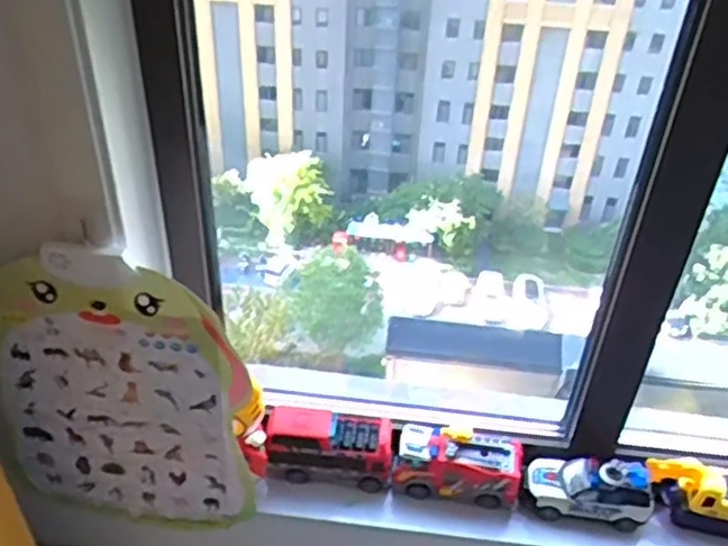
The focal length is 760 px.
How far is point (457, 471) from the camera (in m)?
1.122
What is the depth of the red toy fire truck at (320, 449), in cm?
118.0
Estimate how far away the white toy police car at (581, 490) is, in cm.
113.7
